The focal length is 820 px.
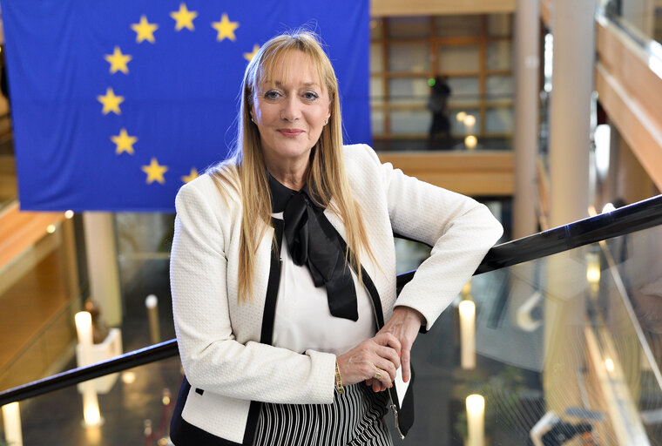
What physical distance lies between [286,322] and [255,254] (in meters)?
0.15

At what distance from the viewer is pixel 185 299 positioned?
1644 millimetres

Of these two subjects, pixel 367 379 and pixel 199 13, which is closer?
pixel 367 379

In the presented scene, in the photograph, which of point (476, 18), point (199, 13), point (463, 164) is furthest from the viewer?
point (476, 18)

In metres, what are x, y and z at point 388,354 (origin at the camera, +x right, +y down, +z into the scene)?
(0.12, 0.27, 1.67)

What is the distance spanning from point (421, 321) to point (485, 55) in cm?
1507

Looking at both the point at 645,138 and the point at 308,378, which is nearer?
the point at 308,378

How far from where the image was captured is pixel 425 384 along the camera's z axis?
230cm

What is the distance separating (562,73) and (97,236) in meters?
8.33

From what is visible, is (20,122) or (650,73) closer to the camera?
(650,73)

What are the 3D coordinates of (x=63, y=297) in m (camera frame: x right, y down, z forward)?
(-4.30, 1.20, 13.19)

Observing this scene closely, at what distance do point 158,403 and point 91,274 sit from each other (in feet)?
33.8

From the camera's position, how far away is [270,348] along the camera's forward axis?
1650 millimetres

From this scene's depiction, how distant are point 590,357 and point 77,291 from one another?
41.6ft

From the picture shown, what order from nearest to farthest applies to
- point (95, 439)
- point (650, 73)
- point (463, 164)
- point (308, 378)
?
point (308, 378) → point (95, 439) → point (650, 73) → point (463, 164)

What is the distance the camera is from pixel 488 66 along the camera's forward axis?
1625 centimetres

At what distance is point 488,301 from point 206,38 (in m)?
4.86

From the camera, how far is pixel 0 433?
10.2 ft

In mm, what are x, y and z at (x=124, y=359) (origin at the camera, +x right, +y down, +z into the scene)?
(-614, 406, 2449)

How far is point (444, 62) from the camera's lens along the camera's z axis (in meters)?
16.4

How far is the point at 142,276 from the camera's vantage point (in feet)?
43.9

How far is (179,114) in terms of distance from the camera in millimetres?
6711

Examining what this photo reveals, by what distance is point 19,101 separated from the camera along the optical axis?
6852 mm
